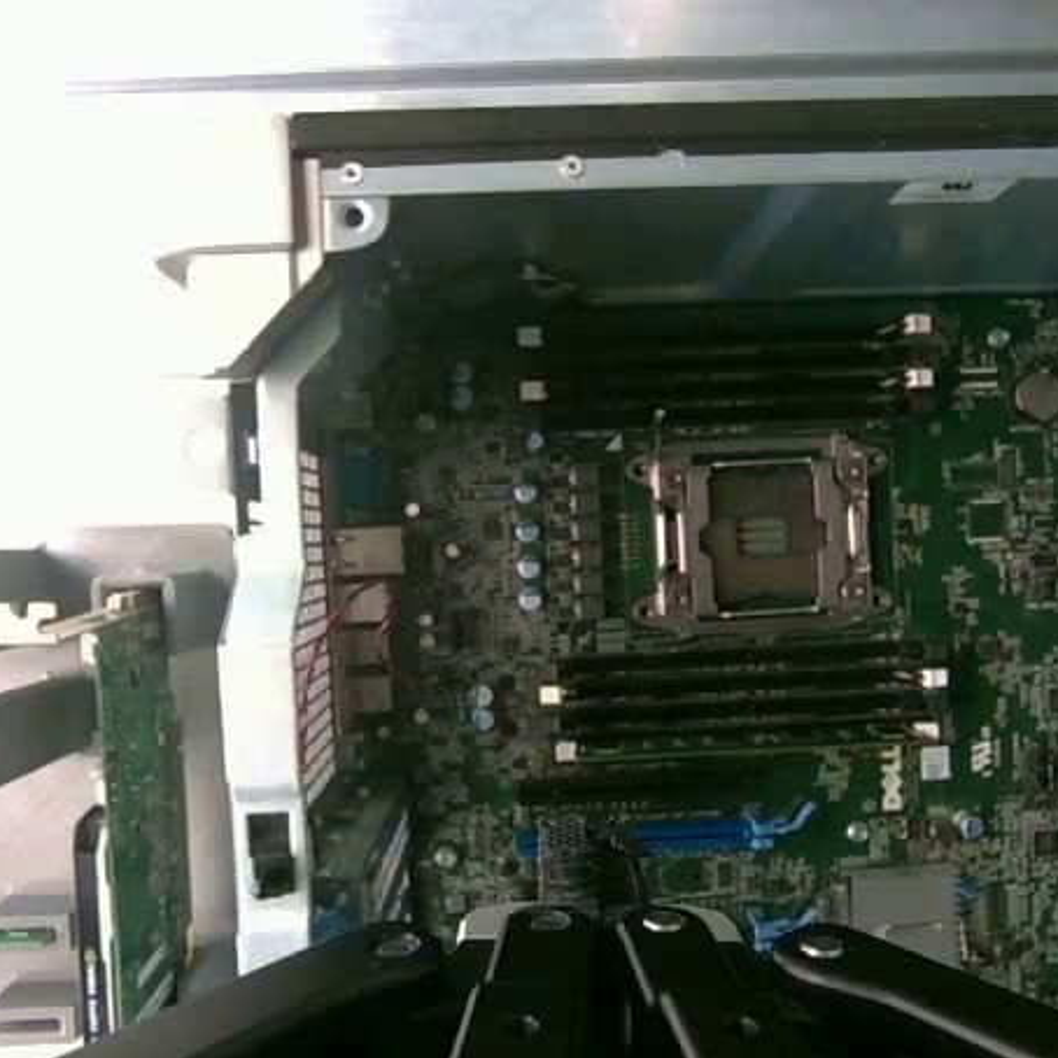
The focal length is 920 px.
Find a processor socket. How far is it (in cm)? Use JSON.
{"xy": [760, 518], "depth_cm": 35.9}
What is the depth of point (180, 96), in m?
0.368
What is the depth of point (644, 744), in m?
0.348
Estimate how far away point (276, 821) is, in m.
0.211
